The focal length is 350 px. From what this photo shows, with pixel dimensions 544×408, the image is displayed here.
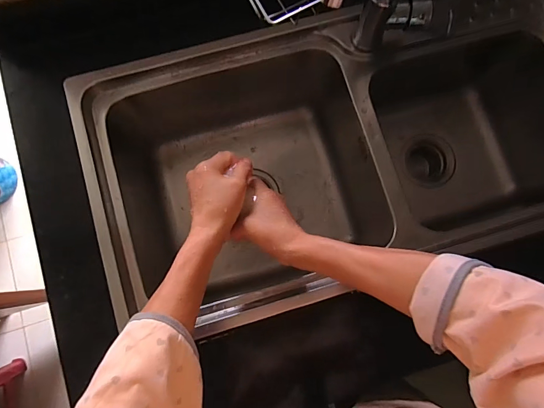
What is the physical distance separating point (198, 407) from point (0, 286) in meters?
1.181

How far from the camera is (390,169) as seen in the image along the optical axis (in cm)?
51.4

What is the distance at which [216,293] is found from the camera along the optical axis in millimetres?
633

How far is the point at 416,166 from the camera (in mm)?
711

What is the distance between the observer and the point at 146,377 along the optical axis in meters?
0.277

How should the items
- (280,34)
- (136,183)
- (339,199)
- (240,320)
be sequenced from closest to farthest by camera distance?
1. (240,320)
2. (280,34)
3. (136,183)
4. (339,199)

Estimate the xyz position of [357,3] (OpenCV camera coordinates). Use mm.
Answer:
(117, -274, 487)

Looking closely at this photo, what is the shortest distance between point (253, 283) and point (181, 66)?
38.3 centimetres

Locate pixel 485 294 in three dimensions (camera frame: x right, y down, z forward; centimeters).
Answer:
(15.9, 6.7, 26.3)

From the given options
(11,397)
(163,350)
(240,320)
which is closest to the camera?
(163,350)

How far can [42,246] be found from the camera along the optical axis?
481mm

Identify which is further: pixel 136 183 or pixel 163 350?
pixel 136 183

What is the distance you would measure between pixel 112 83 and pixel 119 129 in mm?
65

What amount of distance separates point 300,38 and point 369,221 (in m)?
0.305

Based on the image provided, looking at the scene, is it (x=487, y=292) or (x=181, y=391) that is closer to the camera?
(x=487, y=292)

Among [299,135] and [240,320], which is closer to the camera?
[240,320]

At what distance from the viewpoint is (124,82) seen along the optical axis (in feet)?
1.718

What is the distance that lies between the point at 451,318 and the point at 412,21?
0.394 m

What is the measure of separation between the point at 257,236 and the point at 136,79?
321 millimetres

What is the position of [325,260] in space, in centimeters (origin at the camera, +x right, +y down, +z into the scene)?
(5.4, 5.7, 35.9)

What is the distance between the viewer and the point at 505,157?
0.666 meters

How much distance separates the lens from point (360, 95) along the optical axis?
0.527 m

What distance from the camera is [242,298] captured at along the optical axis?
1.603 feet
